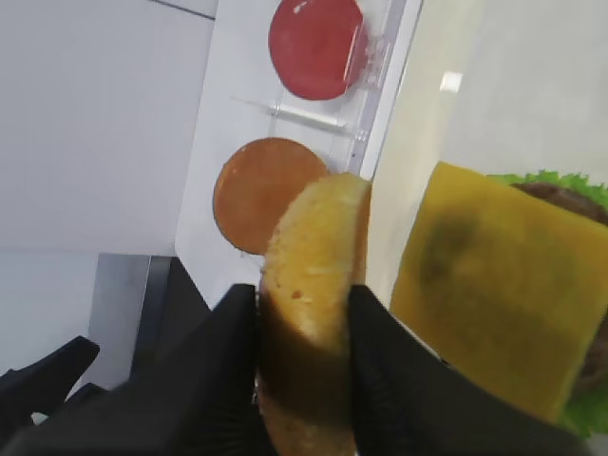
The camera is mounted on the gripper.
[request] Distance of the surface at 230,166 from the lens, in centimetres? Digits only.
[reply] 33.0
[request] Depth reading at the surface at 337,307, in centimetres? Digits only.
[reply] 10.5
[request] Estimate how far from the lens the surface at 510,358 is. Answer in centimetres. Digits only.
[reply] 17.9
